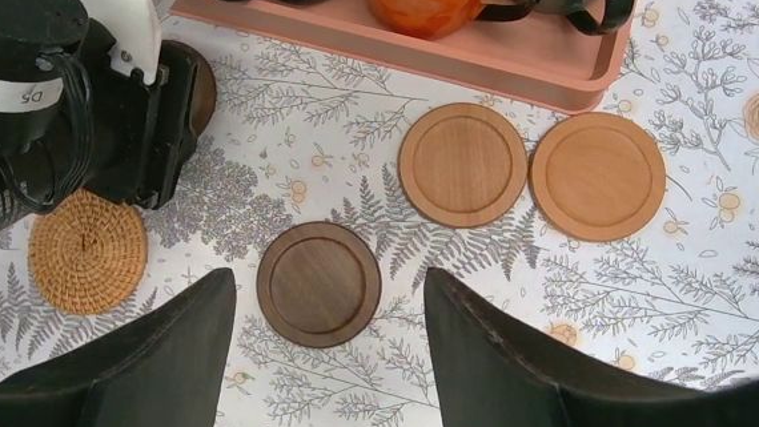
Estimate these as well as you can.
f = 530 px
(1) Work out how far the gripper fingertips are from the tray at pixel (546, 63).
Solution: 28.7 centimetres
